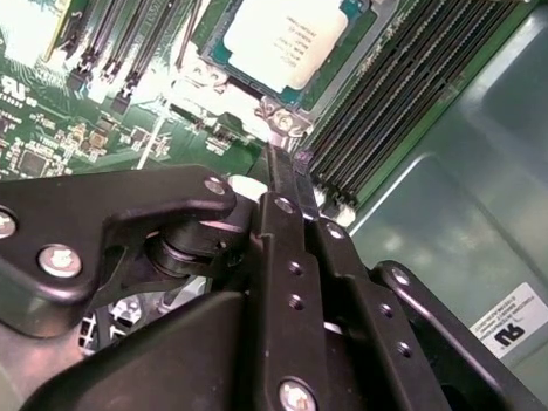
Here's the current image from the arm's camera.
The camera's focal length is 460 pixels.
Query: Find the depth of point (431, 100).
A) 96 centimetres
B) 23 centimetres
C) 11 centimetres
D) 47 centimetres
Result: B
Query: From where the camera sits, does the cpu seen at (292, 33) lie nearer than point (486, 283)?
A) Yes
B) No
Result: B
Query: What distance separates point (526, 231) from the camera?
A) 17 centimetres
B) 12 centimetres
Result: A
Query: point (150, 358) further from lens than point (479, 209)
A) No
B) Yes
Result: A
